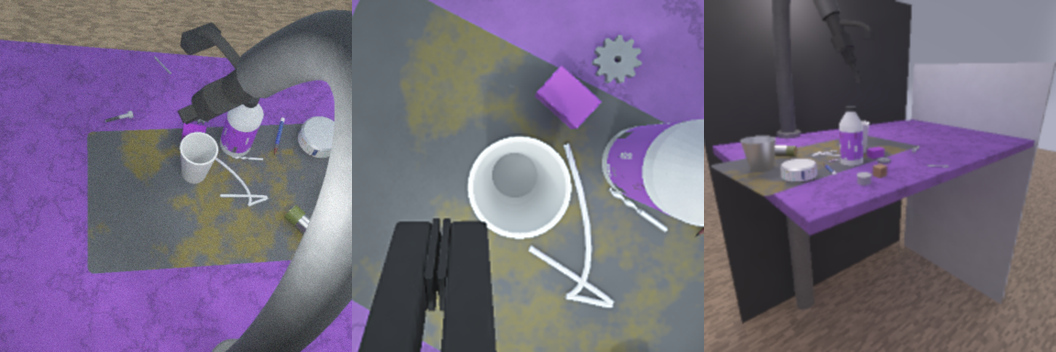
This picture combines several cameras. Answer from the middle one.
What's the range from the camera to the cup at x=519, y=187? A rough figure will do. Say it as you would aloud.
thirty-three centimetres
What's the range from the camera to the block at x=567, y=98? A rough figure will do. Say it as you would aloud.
thirty centimetres
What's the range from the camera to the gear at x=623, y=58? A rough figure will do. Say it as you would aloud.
thirty-two centimetres
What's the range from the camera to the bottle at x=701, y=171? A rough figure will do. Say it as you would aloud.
twenty-one centimetres
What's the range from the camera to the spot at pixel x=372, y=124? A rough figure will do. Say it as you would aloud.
thirty-two centimetres
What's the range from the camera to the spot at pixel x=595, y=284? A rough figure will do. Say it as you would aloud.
thirty-five centimetres
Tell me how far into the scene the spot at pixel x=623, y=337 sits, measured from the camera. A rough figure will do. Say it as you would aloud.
thirty-six centimetres
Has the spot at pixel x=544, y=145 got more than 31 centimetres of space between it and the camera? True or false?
false
